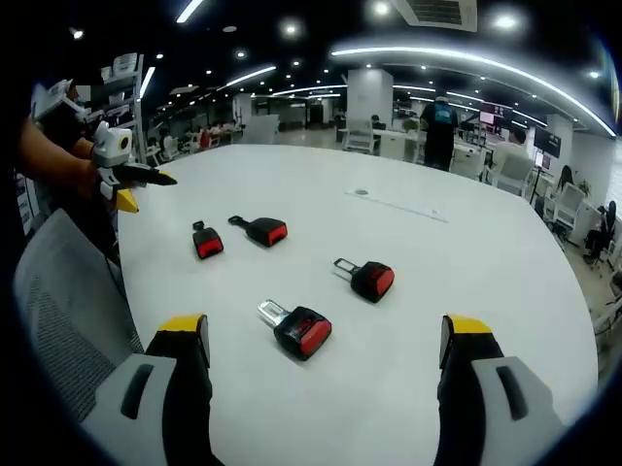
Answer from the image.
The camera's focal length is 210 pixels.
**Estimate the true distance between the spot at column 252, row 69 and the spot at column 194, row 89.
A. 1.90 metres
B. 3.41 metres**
A.

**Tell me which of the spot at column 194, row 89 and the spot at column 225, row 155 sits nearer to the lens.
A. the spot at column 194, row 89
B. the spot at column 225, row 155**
B.

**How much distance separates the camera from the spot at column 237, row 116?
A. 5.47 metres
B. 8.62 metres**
A.

